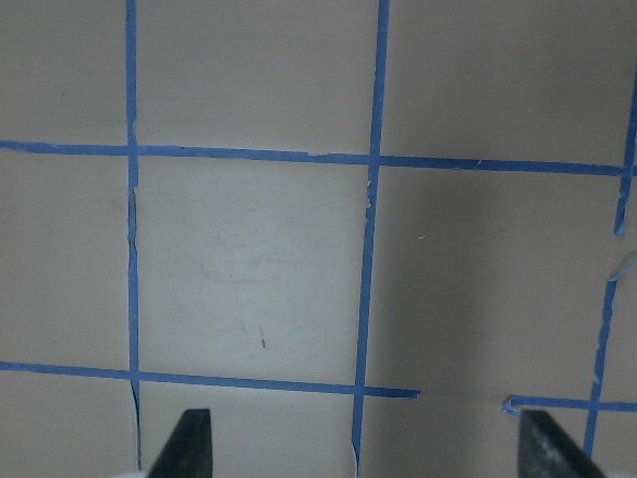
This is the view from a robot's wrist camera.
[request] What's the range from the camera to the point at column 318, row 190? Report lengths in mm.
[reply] 500 mm
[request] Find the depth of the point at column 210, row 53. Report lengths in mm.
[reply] 487 mm
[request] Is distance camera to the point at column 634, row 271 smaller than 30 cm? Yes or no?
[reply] no
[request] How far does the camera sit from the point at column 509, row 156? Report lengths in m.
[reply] 0.485 m
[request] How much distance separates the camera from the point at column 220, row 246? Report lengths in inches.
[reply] 20.3 in
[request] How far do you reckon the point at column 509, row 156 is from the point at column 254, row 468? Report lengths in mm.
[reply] 422 mm
